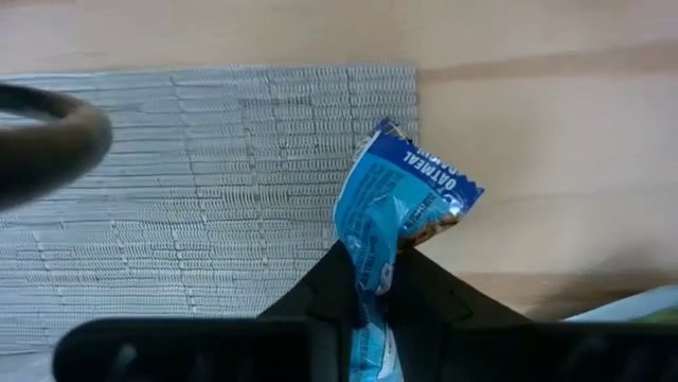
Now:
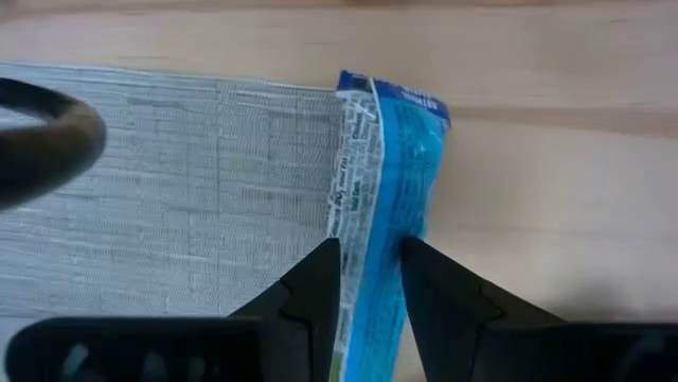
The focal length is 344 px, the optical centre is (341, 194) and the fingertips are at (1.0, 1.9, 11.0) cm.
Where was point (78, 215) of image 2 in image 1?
[50, 244]
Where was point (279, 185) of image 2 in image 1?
[265, 183]
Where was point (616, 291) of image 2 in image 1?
[650, 253]
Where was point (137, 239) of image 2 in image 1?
[120, 259]
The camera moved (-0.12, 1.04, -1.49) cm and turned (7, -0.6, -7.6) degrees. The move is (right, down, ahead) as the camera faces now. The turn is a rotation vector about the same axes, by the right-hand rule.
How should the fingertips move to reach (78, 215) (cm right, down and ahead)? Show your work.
Match in image 1: (50, 244)
Lens distortion: small
Corrected for the turn = (50, 244) rotated by (-7, 0.6, 7.6) degrees = (44, 248)
Shift in x = 44 - 78 = -34 px
Pixels from centre = 44 - 341 = -297 px
Depth = (focal length · move right - pixels from centre · move ahead) / shift = (344 · (-0.12) - (-297) · (-1.49)) / (-34) = (-41.28 - 442.53) / (-34) = -483.81 / (-34) = 14.2 cm
Right of the camera = (x - centre x) · depth / focal length = (78 - 341) · 14.2 / 344 = -10.9 cm
Down from the camera = (y - centre y) · depth / focal length = (215 - 194) · 14.2 / 344 = 0.9 cm
Offset = (right, down, depth) - fingertips = (-10.9, 0.9, 14.2) - (1.0, 1.9, 11.0) = (-11.9, -1.0, 3.2) cm
Is that point where the fingertips would close? no
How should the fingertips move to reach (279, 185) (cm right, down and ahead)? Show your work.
Match in image 1: (265, 183)
Lens distortion: small
Corrected for the turn = (265, 183) rotated by (-7, 0.6, 7.6) degrees = (268, 215)
Shift in y = 215 - 185 = 30 px
Pixels from centre = 215 - 194 = 21 px
Depth = (focal length · move down - pixels from centre · move ahead) / shift = (344 · 1.04 - 21 · (-1.49)) / 30 = (357.76 - (-31.29)) / 30 = 389.05 / 30 = 13.0 cm
Right of the camera = (x - centre x) · depth / focal length = (279 - 341) · 13.0 / 344 = -2.3 cm
Down from the camera = (y - centre y) · depth / focal length = (185 - 194) · 13.0 / 344 = -0.3 cm
Offset = (right, down, depth) - fingertips = (-2.3, -0.3, 13.0) - (1.0, 1.9, 11.0) = (-3.3, -2.2, 2.0) cm
Is that point where the fingertips would close? no
